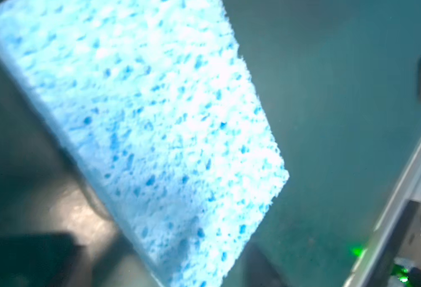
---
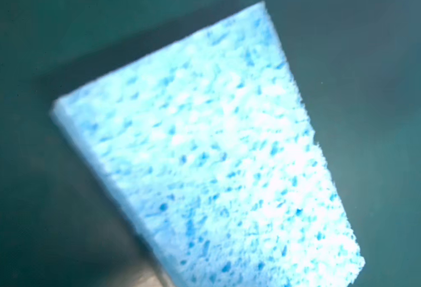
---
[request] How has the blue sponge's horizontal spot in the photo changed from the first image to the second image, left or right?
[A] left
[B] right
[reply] [B] right
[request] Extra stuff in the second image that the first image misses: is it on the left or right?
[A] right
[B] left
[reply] [B] left
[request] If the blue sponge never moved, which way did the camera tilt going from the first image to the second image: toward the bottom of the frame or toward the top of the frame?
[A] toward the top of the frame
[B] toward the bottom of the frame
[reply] [A] toward the top of the frame
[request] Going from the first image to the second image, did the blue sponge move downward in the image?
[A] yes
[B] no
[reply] [A] yes
